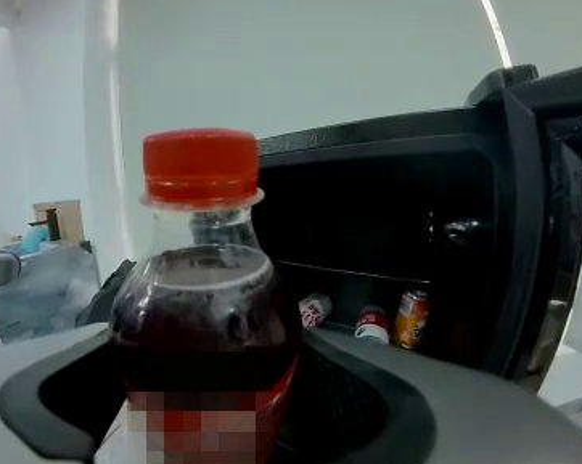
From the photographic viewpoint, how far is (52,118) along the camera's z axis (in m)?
0.783

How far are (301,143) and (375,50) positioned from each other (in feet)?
2.602

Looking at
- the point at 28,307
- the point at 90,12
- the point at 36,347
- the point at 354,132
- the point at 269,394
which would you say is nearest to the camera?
the point at 36,347

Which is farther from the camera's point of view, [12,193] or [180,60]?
[12,193]

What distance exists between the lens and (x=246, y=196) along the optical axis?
82mm

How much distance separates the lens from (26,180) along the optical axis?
0.912 metres

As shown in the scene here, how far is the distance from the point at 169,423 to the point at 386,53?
1026 mm

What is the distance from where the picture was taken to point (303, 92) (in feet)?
2.661

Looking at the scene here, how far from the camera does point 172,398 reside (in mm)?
76

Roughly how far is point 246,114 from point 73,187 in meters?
0.922

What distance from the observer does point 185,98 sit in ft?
2.873

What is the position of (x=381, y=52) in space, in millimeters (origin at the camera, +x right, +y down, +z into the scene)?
(355, -599, 738)

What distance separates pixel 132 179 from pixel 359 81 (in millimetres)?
1094

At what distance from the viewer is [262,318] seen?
0.085 meters

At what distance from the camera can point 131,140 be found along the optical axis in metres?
0.967

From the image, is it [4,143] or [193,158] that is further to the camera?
[4,143]

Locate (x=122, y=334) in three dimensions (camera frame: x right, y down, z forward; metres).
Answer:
(-0.059, 0.040, 0.072)
